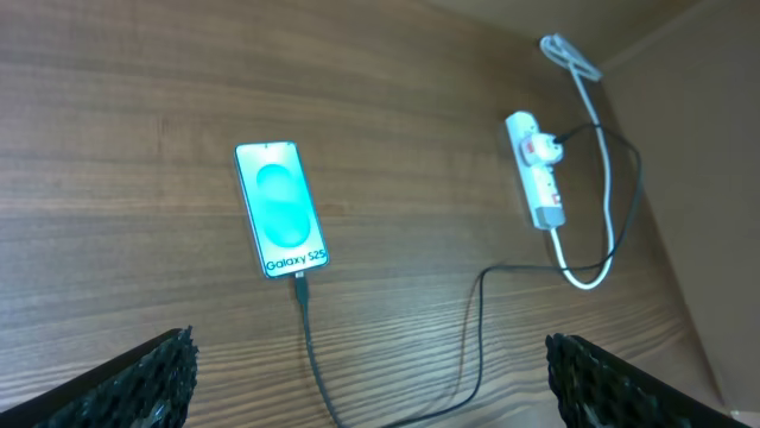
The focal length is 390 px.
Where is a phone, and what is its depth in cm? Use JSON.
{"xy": [286, 227], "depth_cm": 39.9}
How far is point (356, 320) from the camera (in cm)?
41.5
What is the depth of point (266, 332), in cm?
36.5
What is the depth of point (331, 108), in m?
0.489
